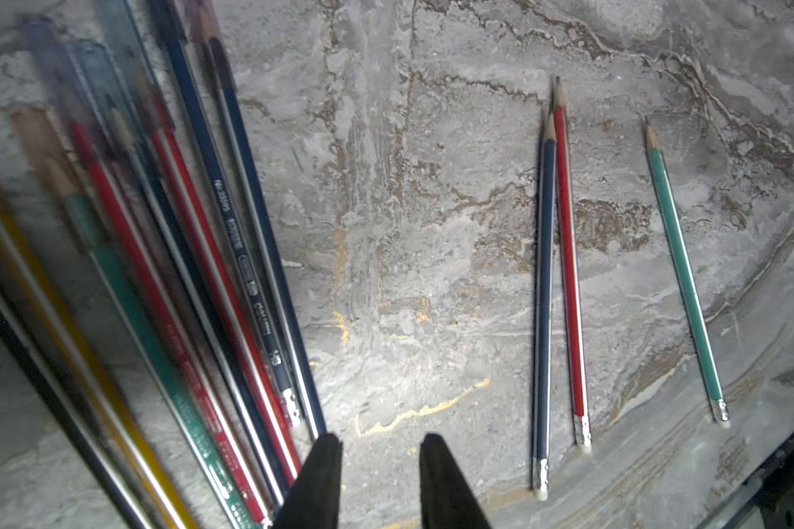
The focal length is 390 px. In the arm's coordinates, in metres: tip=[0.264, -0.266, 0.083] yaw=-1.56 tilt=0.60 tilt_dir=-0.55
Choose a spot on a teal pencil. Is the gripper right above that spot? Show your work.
Teal pencil: pixel (667, 205)
Going straight down, the gripper lands at: (324, 375)
Offset right in the image ≈ 0.196 m
Offset up in the image ≈ 0.074 m
Image right, in the arm's axes = (cos(yaw), sin(yaw)) = (cos(-1.56), sin(-1.56)) = (0.011, -1.000)
Image up, in the arm's axes = (-sin(yaw), cos(yaw)) = (1.000, 0.011)
Move = offset right × image right + offset up × image up = 0.196 × (0.011, -1.000) + 0.074 × (1.000, 0.011) = (0.076, -0.195) m
New position = tip + move = (0.264, -0.266) + (0.076, -0.195) = (0.340, -0.461) m
Distance to move = √(0.076² + (-0.195)²) = 0.209 m
Lined up (within 0.02 m)? 0.209 ≥ 0.02, so no
